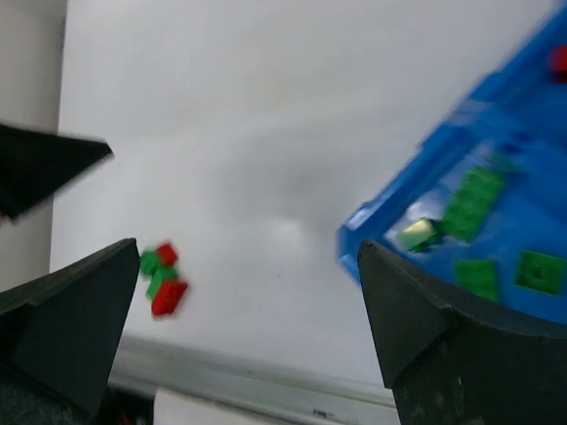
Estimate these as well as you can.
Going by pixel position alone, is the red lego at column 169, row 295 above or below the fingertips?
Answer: below
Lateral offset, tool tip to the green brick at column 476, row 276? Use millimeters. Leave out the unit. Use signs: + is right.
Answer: +198
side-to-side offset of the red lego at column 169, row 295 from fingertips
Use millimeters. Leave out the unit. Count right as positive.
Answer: -126
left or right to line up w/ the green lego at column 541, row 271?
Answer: right
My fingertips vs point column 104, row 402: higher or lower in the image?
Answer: higher
